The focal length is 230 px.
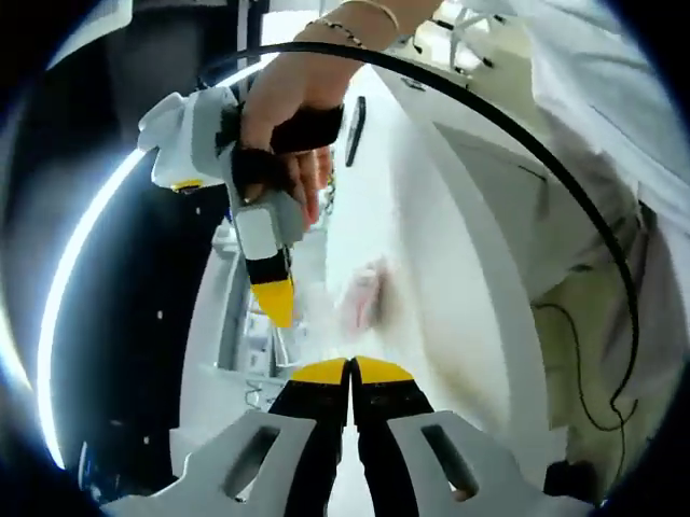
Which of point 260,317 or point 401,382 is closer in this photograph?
point 401,382

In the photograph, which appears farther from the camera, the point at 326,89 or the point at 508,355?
the point at 326,89

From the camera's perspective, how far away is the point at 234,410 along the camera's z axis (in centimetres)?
206.5

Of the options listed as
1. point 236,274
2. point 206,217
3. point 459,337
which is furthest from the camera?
point 206,217

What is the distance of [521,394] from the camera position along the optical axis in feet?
0.179

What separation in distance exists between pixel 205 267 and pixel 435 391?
3.835m

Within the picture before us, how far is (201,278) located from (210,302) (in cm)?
48.8

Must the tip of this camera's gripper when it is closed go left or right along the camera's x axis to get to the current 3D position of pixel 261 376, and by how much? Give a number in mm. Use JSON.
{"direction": "left", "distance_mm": 863}

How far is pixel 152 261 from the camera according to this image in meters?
1.954

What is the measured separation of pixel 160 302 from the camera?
2059 mm

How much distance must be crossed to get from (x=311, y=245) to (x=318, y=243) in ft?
0.187

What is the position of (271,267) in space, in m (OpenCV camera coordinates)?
(-0.054, 0.007, 0.154)

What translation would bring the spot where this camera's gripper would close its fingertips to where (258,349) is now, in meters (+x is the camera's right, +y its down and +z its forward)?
(-0.994, 0.959, 2.116)

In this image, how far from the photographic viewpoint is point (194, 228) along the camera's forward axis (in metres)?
2.850

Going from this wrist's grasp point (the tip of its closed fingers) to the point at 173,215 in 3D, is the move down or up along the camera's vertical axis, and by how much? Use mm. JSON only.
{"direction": "up", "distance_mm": 599}

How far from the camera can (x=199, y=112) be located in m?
0.088

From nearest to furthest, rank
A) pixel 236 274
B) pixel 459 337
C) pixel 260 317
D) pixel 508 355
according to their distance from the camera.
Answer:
pixel 508 355 → pixel 459 337 → pixel 260 317 → pixel 236 274

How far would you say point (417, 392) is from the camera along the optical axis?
72mm

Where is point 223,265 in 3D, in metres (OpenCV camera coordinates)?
(-1.955, 0.120, 3.207)

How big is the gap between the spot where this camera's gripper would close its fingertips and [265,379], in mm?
2215

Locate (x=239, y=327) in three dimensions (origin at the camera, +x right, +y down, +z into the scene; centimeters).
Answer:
(-139.7, 90.1, 260.9)

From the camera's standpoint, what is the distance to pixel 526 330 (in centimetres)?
6.5

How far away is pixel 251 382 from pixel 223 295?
1309 millimetres

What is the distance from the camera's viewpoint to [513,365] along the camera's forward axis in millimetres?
61

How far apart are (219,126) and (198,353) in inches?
128.90

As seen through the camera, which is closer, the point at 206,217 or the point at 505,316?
the point at 505,316

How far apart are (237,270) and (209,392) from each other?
65.09 inches
